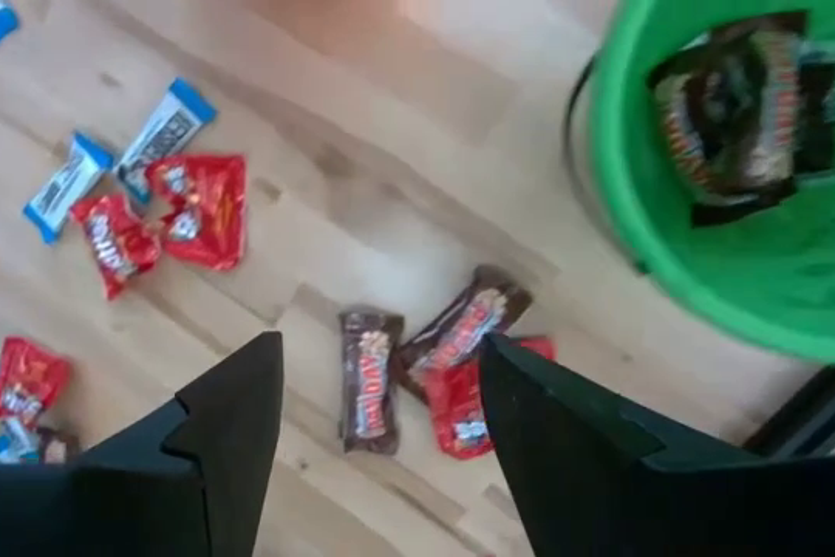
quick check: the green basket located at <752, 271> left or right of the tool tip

right

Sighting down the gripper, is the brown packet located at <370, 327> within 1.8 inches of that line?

no

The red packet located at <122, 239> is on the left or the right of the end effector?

left

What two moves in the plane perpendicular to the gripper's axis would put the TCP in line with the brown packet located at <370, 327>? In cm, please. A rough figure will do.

right 1 centimeter, then down 9 centimeters

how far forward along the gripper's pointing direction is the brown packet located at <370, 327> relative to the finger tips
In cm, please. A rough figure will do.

20 centimeters

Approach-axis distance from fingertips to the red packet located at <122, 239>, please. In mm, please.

251 millimeters

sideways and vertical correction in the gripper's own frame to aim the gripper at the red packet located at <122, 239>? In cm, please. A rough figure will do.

left 17 centimeters, down 5 centimeters

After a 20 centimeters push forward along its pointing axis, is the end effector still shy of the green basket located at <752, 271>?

no

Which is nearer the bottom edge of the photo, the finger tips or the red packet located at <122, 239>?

the finger tips

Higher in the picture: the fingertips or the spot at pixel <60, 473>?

the fingertips

